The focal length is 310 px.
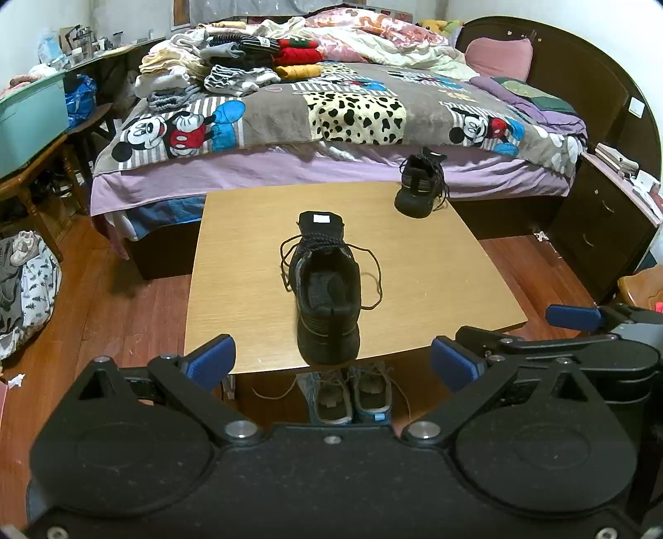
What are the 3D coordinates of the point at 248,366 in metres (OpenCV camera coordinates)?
(-0.125, 0.148, 0.433)

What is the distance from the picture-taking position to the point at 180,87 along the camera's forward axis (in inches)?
25.93

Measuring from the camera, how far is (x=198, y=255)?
0.581m

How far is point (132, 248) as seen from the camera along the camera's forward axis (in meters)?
0.813

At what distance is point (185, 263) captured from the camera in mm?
911

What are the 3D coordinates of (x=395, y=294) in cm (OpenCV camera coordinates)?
(11.5, 5.0, 55.3)

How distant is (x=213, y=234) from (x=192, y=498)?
2.114 ft

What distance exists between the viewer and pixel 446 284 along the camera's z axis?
58.2cm

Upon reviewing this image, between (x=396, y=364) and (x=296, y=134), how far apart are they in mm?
670

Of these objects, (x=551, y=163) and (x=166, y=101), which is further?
(x=551, y=163)

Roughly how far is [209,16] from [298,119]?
6.447 feet

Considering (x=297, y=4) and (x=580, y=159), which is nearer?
(x=580, y=159)

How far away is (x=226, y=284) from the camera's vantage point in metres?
0.537

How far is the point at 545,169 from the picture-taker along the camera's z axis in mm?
1015

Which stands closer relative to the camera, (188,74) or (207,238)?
(207,238)

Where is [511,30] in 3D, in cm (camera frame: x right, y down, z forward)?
(115.5, -153.4, 128.9)

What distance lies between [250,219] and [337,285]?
0.946 ft

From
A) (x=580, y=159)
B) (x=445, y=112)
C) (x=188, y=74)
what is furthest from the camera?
(x=580, y=159)

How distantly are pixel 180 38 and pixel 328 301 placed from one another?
825 millimetres

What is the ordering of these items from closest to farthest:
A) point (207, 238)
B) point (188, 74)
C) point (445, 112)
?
point (207, 238)
point (188, 74)
point (445, 112)

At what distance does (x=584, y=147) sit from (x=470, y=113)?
73.1 cm

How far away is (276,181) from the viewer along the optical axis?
0.815 meters

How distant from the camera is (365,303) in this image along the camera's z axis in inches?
21.06
